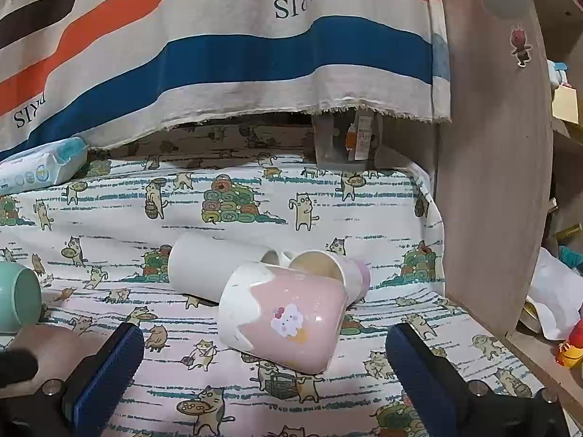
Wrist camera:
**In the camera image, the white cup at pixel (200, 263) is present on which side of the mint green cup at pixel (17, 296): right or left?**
Right.

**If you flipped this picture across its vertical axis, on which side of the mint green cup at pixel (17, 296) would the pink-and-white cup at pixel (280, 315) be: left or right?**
Left.

